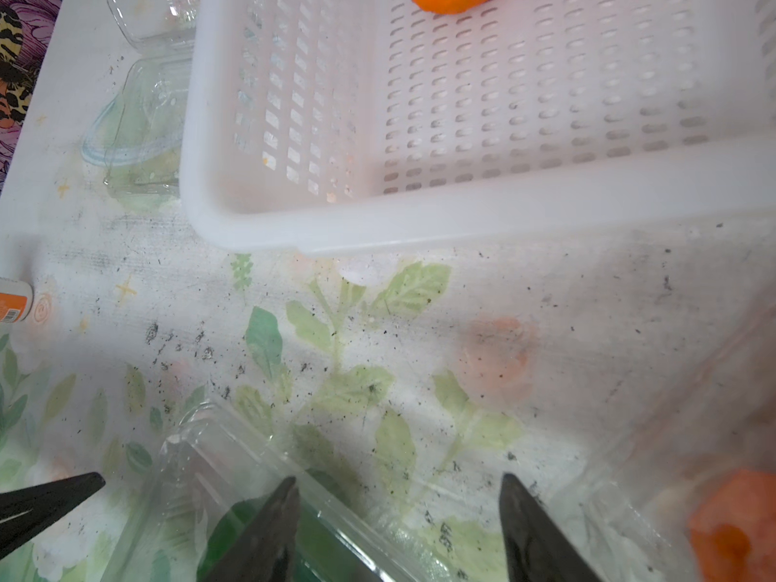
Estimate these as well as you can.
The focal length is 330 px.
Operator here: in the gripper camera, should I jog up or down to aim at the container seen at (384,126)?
up
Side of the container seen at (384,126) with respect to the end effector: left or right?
left
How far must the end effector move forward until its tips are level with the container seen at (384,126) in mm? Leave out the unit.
187
